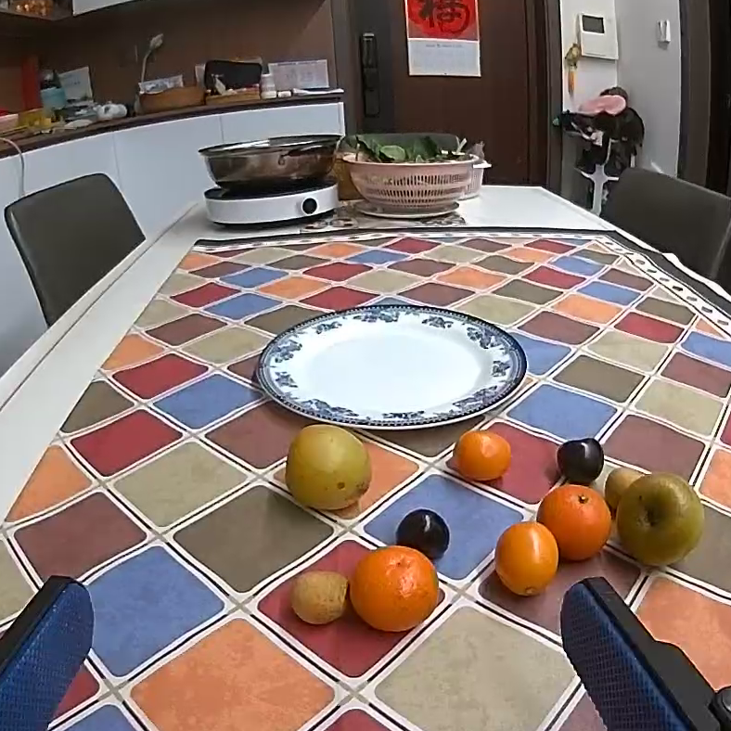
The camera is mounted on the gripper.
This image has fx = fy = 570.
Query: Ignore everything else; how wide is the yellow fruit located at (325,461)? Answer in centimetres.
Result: around 4.6 cm
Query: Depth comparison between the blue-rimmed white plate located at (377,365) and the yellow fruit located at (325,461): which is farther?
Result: the blue-rimmed white plate
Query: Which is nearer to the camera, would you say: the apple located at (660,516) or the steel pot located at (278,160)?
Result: the apple
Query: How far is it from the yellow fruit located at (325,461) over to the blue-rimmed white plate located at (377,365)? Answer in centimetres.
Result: around 18.6 cm
